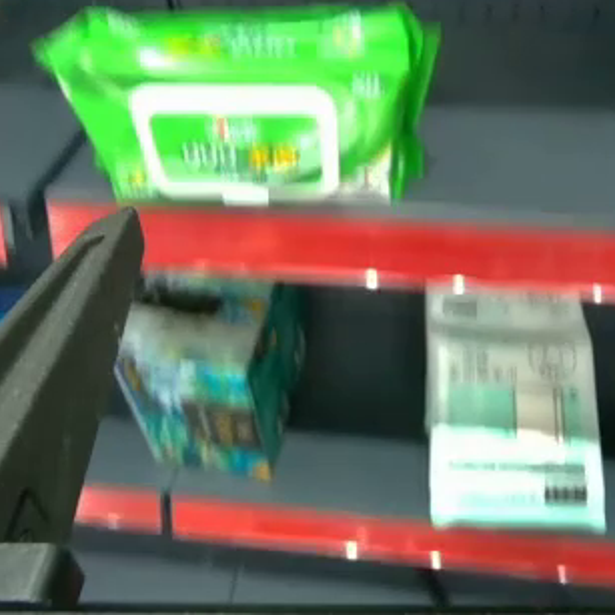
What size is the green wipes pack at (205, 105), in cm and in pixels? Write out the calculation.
Physical size ≈ 19.3 cm
Endpoints: (75, 107), (422, 103)
Apparent size = sqrt((422 - 75)^2 + (107 - 103)^2) = 347 px
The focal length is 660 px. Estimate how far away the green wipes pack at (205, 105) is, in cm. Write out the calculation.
Distance = focal length * physical size / apparent size = 660 * 19.3 / 347 = 36.7 cm
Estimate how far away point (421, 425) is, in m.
0.745
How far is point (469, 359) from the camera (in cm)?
70.4
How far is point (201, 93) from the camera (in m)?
0.348
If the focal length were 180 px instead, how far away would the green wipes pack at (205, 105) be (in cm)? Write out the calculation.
Distance = focal length * physical size / apparent size = 180 * 19.3 / 347 = 10.0 cm
